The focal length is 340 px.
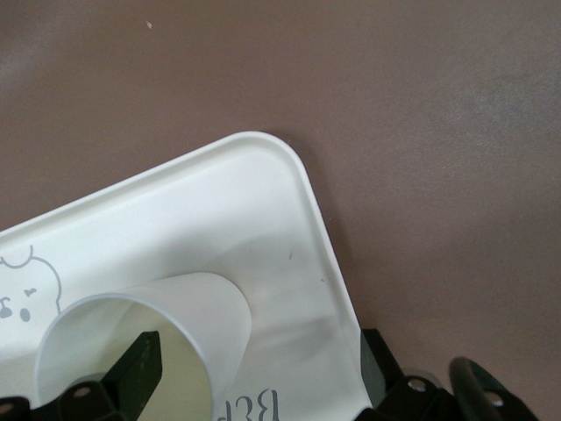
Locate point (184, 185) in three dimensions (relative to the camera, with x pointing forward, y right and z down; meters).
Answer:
(0.207, -0.060, -0.016)

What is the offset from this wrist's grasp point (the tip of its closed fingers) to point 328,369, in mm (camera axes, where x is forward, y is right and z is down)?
(32, 37, 32)

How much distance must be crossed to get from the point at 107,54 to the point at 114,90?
0.077ft

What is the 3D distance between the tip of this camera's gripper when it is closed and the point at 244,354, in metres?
0.051

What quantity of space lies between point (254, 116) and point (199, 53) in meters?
0.052

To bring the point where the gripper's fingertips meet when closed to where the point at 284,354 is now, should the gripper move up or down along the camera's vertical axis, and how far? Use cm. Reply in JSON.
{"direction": "down", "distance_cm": 2.5}

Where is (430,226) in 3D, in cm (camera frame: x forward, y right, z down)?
(18.4, 8.1, 0.8)

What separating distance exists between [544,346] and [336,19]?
8.19 inches

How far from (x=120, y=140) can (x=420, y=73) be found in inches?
7.26

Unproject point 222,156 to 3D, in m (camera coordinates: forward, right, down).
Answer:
(0.200, -0.036, -0.033)

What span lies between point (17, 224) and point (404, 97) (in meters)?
0.268

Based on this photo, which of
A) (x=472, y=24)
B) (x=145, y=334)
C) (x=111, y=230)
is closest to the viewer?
(x=145, y=334)

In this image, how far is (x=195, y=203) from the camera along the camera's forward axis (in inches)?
8.12

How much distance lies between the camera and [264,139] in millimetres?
187

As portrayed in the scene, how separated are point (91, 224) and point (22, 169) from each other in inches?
2.65

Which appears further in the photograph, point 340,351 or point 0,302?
point 0,302

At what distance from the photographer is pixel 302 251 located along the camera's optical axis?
7.68 inches

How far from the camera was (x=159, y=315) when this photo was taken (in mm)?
198

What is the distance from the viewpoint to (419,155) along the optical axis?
0.184 m

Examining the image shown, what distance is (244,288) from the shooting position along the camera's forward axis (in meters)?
0.203

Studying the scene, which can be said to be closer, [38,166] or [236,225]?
[236,225]

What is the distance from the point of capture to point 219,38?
201 mm

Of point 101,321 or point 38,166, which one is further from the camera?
point 38,166

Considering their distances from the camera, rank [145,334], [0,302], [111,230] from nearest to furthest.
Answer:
[145,334] < [111,230] < [0,302]

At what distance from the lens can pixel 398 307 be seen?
7.47 inches

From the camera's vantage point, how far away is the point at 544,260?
0.572 feet

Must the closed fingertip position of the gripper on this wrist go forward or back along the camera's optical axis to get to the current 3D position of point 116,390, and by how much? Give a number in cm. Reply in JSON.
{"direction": "back", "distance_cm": 5.1}
